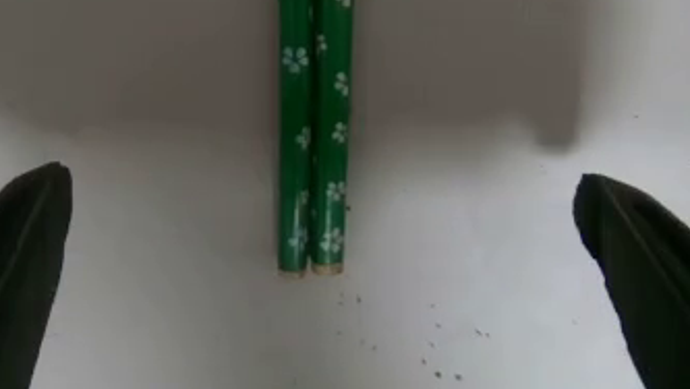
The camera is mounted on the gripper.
> How far is the surface at (208,174) from where the picture was taken?
About 6.1 inches
> Tell me the distance from the viewpoint to the surface at (386,131).
About 6.1 inches
> delta depth the surface at (465,381) vs the surface at (382,36)?
About 1.2 inches
> Could you estimate how far the surface at (226,81) is from the camera?
About 5.8 inches
